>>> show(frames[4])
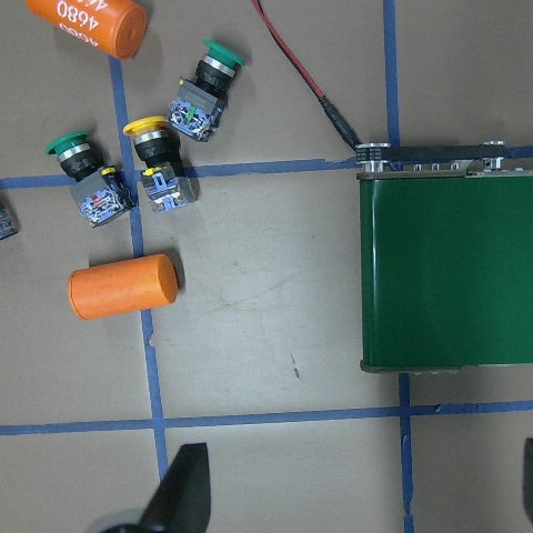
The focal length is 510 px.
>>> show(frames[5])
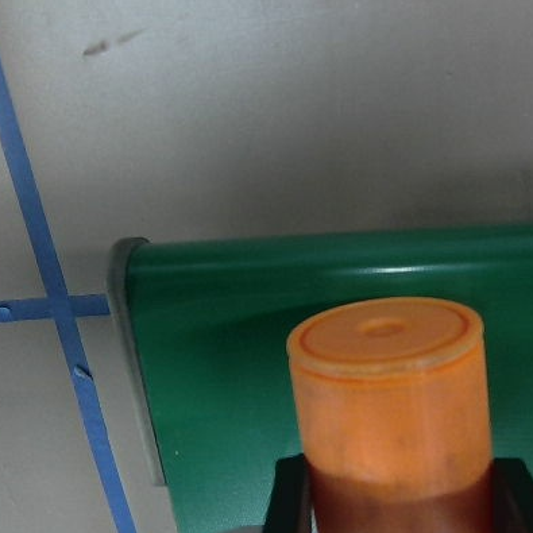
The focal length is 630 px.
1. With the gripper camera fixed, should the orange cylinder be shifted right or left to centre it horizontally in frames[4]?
Right
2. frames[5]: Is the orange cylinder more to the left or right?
Right
